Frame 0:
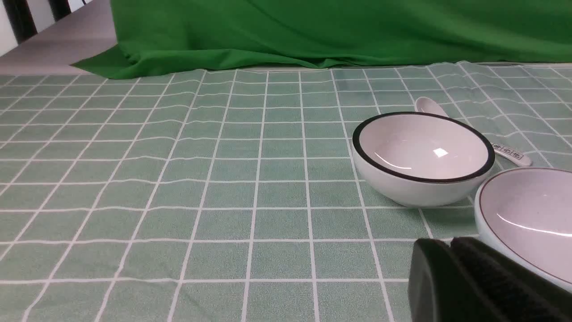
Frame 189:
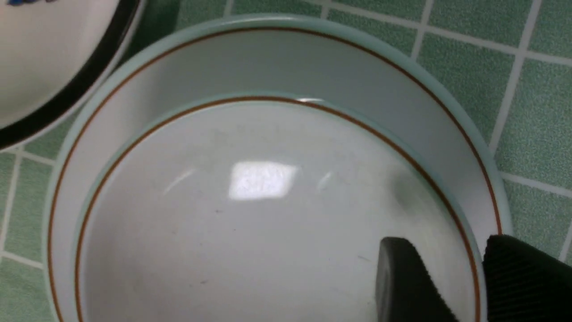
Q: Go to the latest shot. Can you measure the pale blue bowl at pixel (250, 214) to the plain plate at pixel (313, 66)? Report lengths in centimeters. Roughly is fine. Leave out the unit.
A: 6
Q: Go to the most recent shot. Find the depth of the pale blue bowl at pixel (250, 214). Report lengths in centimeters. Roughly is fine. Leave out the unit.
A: 16
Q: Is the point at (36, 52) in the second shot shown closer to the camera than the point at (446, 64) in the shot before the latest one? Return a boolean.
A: True
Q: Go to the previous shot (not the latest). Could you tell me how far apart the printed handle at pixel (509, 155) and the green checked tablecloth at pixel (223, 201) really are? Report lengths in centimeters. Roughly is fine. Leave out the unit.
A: 29
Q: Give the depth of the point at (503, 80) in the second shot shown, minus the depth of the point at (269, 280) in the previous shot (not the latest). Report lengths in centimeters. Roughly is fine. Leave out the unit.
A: -13
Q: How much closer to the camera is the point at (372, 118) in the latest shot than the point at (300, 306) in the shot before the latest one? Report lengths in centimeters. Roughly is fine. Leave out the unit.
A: 12
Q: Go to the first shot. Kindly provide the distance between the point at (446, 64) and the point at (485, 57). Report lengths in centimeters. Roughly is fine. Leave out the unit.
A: 7
